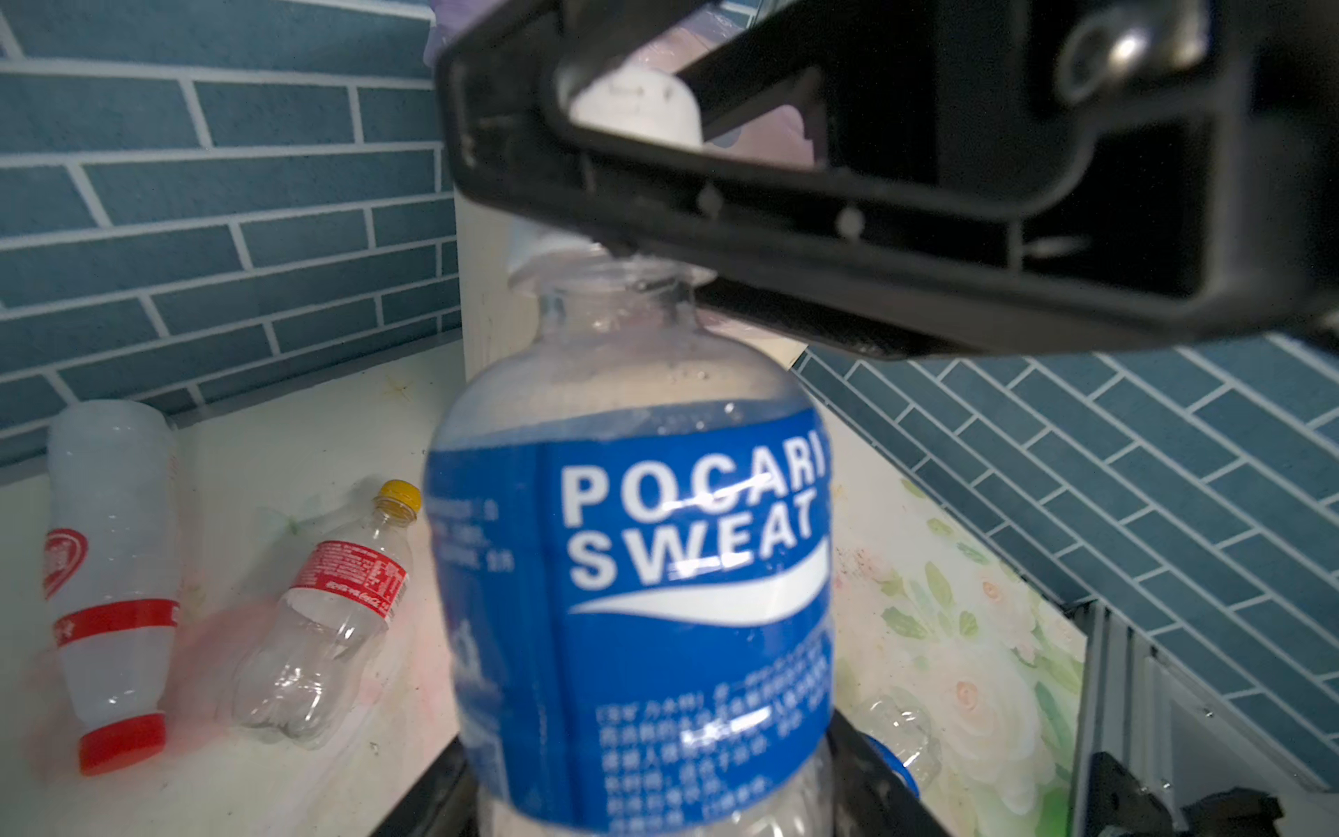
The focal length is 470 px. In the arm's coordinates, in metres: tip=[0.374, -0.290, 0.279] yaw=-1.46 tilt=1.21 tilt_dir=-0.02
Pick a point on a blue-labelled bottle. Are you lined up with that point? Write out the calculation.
Blue-labelled bottle: at (637, 579)
Where the gripper would land if lowered straight down: (654, 714)
Gap right in the picture ≈ -0.019 m
Gap up in the picture ≈ 0.002 m
Picture right, in the arm's axes = (cos(yaw), sin(yaw)) = (cos(-1.46), sin(-1.46)) = (0.111, -0.994)
Picture up, in the arm's axes = (-sin(yaw), cos(yaw)) = (0.994, 0.111)
Move = gap right · picture right + gap up · picture up = -0.019 · (0.111, -0.994) + 0.002 · (0.994, 0.111) = (0.000, 0.019) m
Target = tip + move = (0.374, -0.290) + (0.000, 0.019) = (0.374, -0.271) m
Length of the move = √(0.000² + 0.019²) = 0.019 m
Lined up (within 0.02 m)? 0.019 < 0.02, so yes
